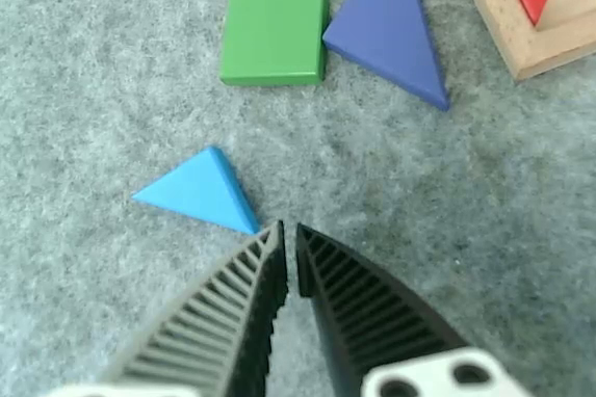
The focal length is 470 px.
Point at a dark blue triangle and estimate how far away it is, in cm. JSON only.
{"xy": [390, 20], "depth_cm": 15.5}
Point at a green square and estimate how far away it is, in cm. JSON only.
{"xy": [273, 32], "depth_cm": 16.1}
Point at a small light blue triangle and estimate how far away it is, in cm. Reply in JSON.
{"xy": [199, 190], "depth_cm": 15.0}
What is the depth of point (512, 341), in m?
0.13
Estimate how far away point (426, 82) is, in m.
0.15
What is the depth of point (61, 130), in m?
0.17
